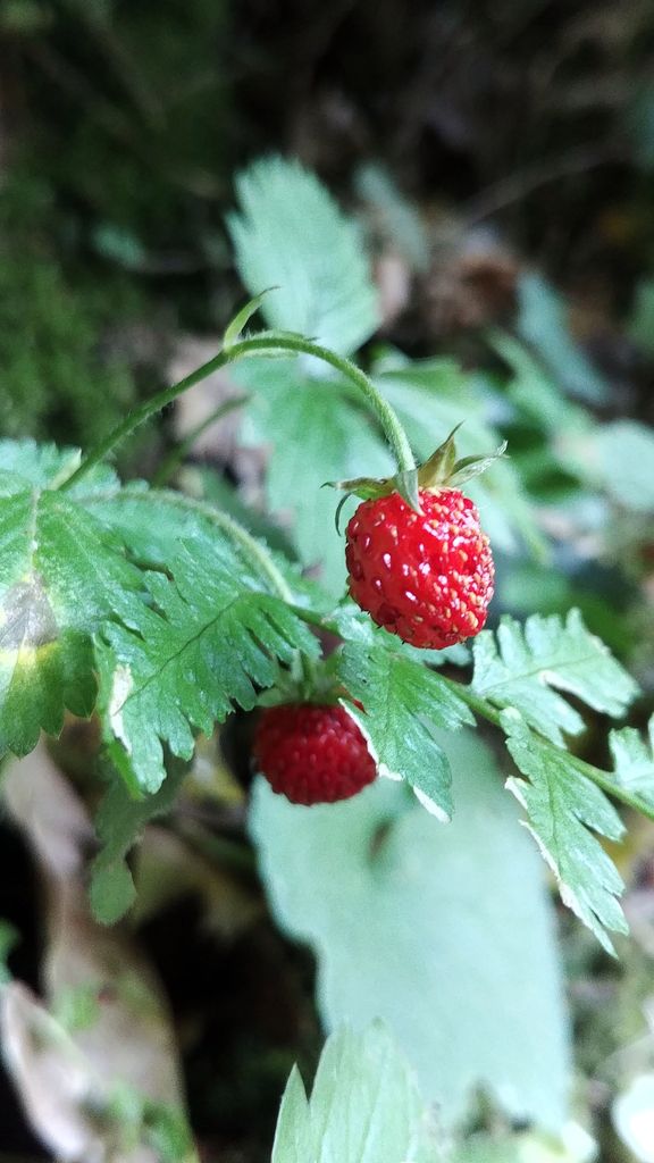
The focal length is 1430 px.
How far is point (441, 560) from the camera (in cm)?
9.9
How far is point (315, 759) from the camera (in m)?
0.12
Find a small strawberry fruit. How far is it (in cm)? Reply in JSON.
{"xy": [420, 549], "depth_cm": 9.9}
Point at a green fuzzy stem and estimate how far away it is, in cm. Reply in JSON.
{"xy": [241, 352], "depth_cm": 10.8}
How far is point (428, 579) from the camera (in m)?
0.10
